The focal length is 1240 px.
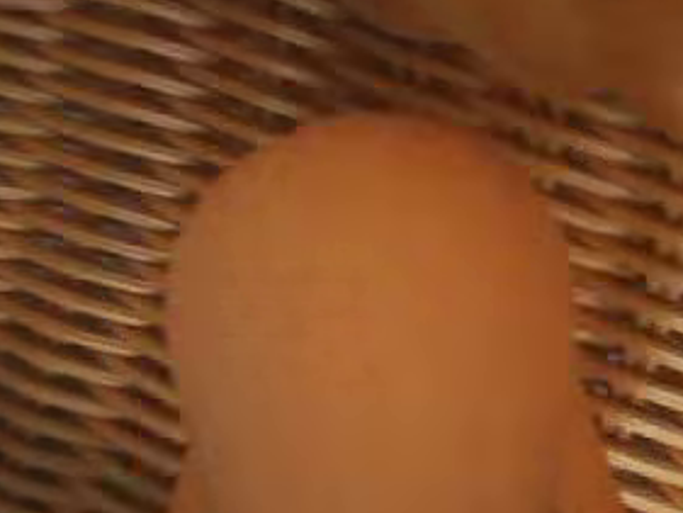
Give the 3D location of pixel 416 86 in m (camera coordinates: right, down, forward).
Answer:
(0.011, -0.025, 0.180)

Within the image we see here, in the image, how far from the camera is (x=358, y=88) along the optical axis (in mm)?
182

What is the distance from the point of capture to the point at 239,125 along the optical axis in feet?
0.61

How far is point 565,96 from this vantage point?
0.569 feet

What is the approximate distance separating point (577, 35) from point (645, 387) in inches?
2.43

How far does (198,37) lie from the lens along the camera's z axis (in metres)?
0.19

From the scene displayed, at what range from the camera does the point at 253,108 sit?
186 mm

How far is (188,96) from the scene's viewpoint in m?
0.19

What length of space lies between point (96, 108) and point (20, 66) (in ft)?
0.04

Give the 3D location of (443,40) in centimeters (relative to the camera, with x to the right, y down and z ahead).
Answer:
(1.4, -3.1, 17.4)

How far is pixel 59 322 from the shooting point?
0.20 metres

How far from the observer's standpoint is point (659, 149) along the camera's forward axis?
172mm

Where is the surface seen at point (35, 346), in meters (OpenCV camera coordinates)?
(-0.049, 0.014, 0.203)

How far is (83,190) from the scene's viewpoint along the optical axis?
7.73 inches
